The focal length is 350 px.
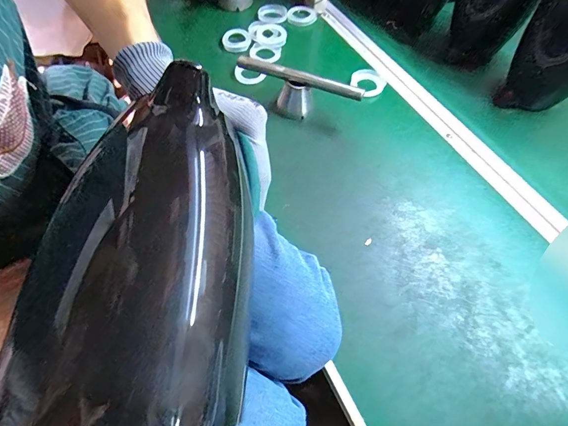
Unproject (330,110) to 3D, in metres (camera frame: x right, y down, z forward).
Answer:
(0.078, -0.172, 0.592)

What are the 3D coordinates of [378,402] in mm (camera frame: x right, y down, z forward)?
(98, 199, 371)

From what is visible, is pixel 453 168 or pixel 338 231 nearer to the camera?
pixel 338 231

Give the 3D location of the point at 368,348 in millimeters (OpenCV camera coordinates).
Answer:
(93, 149, 389)

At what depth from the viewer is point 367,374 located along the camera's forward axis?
1.251ft

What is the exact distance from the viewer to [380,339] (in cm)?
39.3

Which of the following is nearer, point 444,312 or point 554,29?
point 444,312

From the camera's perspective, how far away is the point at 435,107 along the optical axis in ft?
1.93

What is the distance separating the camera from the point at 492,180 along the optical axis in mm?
516

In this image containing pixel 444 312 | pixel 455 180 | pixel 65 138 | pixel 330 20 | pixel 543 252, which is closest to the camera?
pixel 65 138

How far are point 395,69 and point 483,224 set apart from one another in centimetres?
32.9

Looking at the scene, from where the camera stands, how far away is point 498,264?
0.44m

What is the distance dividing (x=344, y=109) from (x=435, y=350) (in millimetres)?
388

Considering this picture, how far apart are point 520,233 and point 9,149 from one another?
566 mm

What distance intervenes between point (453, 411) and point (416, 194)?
0.26 m

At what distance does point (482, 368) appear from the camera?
1.238 feet

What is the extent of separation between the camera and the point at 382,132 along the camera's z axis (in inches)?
22.35

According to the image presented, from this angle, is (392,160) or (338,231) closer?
(338,231)

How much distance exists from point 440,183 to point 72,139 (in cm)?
46.9

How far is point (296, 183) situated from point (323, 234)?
9.0 centimetres

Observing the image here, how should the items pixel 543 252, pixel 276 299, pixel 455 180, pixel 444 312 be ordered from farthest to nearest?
1. pixel 455 180
2. pixel 543 252
3. pixel 444 312
4. pixel 276 299

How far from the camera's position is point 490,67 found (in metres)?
0.65

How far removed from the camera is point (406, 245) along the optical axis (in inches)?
17.75
